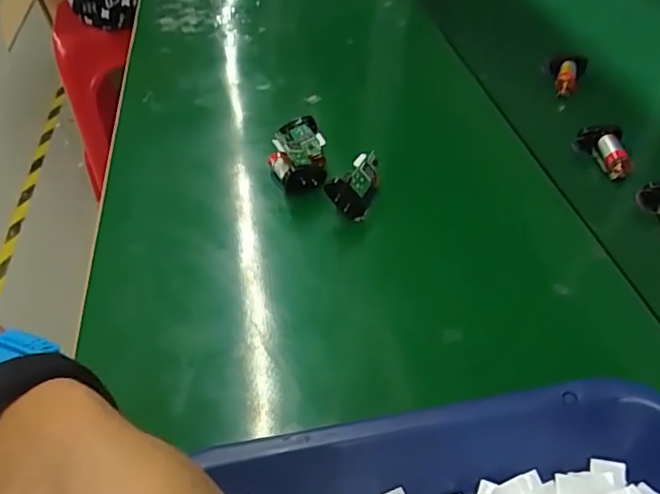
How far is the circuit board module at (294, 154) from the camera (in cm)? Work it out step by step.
Opposite edges: (298, 117), (298, 192)
Actual size ≈ 5.9 cm
Apparent size = 192 − 117 = 75 px
Focal length ≈ 570 px
Depth = focal length × actual size / apparent size = 570 × 5.9 / 75 = 44.8 cm
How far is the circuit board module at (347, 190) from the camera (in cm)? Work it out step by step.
Opposite edges: (327, 197), (376, 155)
Actual size ≈ 4.6 cm
Apparent size = √((376 − 327)² + (197 − 155)²) = 65 px
Depth = focal length × actual size / apparent size = 570 × 4.6 / 65 = 40.3 cm
